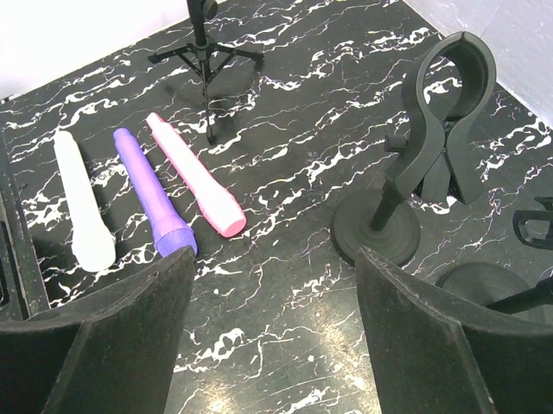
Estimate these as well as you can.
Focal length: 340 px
To line up with the gripper, the tripod stand at pixel 200,47 should be shifted sideways, as seen in the image, to the right.
Shifting the tripod stand at pixel 200,47 onto where the microphone at pixel 223,213 is means going, along the camera's axes, 4.1 centimetres to the right, 23.3 centimetres down and 5.7 centimetres back.
